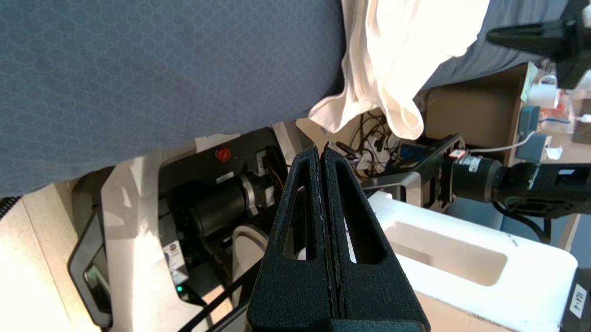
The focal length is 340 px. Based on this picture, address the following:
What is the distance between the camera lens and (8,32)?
0.462 ft

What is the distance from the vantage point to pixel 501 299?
11.73 inches

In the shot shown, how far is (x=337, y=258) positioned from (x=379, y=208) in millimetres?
409

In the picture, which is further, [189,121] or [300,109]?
[300,109]

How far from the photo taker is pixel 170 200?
59.3cm

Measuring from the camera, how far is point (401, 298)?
7.6 centimetres

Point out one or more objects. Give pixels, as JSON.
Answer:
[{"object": "garment", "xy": [397, 57]}]

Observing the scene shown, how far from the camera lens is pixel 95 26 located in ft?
0.54

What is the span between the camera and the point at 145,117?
207 millimetres

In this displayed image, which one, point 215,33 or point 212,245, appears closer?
point 215,33

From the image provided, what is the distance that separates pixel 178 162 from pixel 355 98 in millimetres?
353

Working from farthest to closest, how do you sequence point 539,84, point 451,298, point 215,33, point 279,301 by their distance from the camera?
1. point 539,84
2. point 451,298
3. point 215,33
4. point 279,301

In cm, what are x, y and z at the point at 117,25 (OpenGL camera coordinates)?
(-9.4, 7.4, -17.3)

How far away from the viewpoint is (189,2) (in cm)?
20.1

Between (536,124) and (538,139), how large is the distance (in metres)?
0.08

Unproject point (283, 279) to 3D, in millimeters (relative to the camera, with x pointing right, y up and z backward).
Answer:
(-3, -27, -78)

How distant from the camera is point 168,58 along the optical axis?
0.661 feet

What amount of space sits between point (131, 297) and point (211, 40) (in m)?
0.49
